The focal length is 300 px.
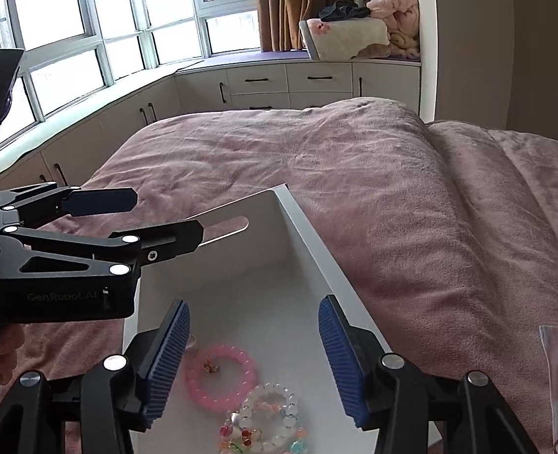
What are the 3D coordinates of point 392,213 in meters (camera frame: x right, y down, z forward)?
(0.140, -0.016, 0.355)

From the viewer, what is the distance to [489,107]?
3.383ft

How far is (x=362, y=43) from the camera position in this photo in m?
1.284

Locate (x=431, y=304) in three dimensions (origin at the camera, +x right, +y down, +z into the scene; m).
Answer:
(0.146, 0.073, 0.256)

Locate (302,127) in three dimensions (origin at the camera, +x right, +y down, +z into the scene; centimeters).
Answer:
(5.5, -22.3, 65.5)

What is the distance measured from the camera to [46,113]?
1.362 meters

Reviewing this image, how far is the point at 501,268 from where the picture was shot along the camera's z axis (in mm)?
298

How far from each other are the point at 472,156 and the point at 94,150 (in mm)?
1381

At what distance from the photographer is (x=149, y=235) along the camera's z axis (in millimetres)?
130

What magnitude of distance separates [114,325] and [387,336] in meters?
0.315

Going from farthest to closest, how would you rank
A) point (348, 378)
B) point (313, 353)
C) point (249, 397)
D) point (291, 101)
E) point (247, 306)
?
point (291, 101) > point (247, 306) > point (313, 353) > point (249, 397) > point (348, 378)

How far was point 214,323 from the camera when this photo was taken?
328 mm

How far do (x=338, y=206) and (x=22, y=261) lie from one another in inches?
14.84

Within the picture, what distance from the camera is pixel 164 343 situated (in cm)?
8.6

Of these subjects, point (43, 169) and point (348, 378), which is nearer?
point (348, 378)

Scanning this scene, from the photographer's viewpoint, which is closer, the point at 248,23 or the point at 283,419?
the point at 283,419

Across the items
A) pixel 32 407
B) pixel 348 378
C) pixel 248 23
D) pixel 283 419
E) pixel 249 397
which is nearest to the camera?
pixel 32 407

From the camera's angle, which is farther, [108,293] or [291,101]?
[291,101]

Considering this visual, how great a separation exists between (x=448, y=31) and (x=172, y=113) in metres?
1.558

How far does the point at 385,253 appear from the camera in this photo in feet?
1.046

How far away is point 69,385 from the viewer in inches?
2.44

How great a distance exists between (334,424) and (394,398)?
199 millimetres

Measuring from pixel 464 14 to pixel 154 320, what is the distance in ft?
4.618
